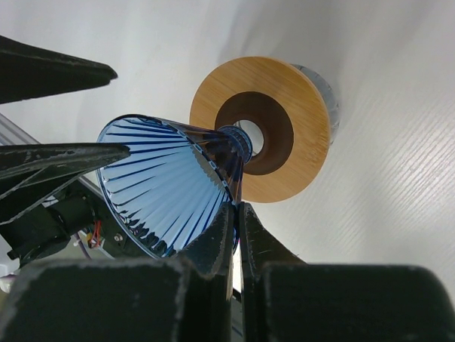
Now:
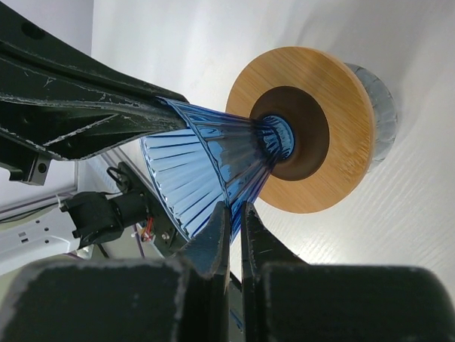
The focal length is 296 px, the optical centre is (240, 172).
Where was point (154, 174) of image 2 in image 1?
moved
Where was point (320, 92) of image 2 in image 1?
[280, 94]
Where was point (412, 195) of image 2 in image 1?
[358, 171]
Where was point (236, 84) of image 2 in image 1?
[199, 92]
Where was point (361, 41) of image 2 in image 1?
[300, 43]
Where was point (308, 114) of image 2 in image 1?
[272, 114]
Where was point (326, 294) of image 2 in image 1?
on the gripper
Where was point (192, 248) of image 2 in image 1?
on the gripper
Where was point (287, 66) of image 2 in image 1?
[247, 73]
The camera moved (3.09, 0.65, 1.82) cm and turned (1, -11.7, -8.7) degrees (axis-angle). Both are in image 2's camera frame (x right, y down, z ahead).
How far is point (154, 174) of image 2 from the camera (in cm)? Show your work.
In image 1: it moved, so can't triangulate
Depth by eye: about 19.4 cm
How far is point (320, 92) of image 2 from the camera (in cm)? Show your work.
In image 1: (280, 94)
Lens distortion: small
Without the rotation = (280, 94) rotated by (-1, 11.7, 8.7) degrees = (355, 107)
Shift in x = 355 - 320 = 35 px
Pixels from centre = 355 - 240 = 115 px
Depth = (focal length * move right - pixels from centre * move ahead) / shift = (296 * 3.09 - 115 * 1.82) / 35 = (914.64 - 209.3) / 35 = 705.34 / 35 = 20.2 cm
